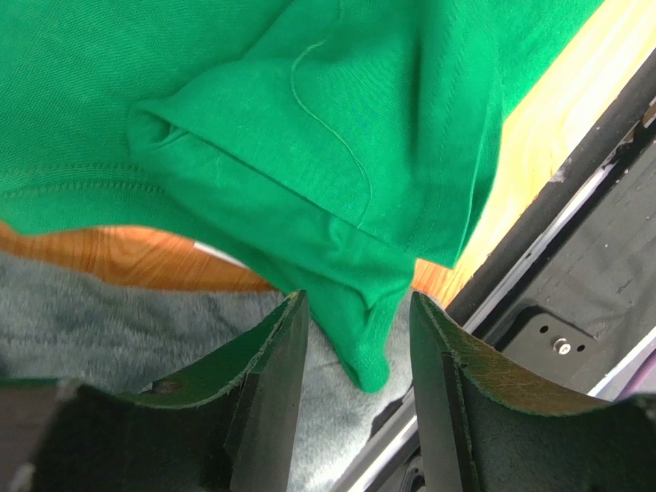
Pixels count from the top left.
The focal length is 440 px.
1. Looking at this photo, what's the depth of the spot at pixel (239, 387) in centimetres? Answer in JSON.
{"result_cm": 7.5}
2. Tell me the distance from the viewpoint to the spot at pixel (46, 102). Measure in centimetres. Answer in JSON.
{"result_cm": 17.3}
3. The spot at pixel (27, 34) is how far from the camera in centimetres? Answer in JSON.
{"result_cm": 16.4}
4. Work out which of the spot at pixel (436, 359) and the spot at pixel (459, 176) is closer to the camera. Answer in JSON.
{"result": "spot at pixel (436, 359)"}
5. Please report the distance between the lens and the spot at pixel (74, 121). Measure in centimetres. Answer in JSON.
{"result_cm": 17.7}
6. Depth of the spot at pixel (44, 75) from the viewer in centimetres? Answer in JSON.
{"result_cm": 16.9}
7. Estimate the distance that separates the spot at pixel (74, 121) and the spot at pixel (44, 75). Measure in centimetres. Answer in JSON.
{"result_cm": 1.8}
